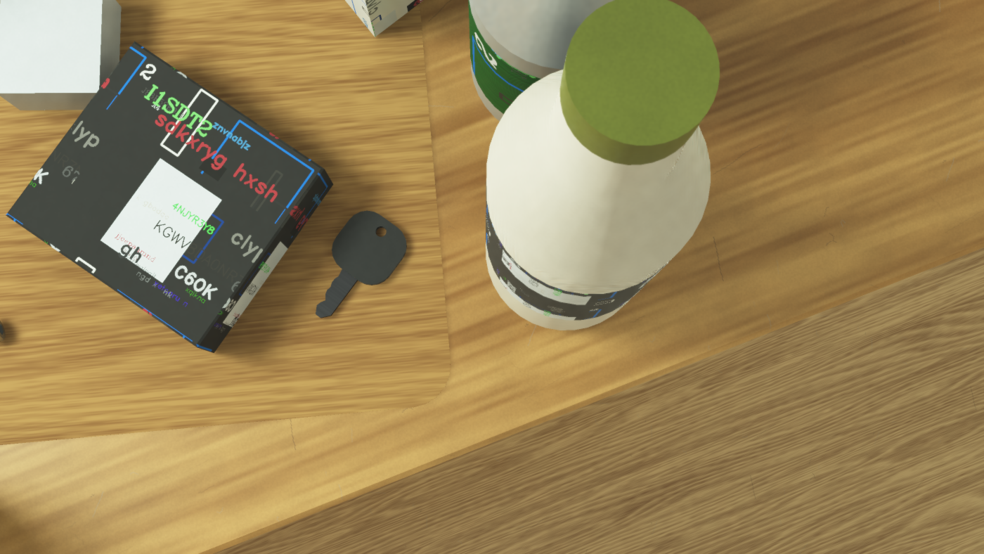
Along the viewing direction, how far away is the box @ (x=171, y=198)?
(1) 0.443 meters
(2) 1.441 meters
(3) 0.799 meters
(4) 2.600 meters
1
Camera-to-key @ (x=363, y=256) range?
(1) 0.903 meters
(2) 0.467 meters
2
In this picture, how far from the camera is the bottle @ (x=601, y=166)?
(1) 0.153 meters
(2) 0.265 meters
2
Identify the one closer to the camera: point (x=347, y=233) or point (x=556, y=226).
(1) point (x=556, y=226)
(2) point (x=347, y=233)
1
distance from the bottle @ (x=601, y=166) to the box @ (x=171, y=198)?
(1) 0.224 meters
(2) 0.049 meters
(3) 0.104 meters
1
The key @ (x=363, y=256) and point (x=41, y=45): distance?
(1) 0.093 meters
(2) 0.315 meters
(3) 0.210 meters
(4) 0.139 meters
4
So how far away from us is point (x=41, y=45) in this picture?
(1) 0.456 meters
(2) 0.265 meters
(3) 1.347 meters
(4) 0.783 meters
1
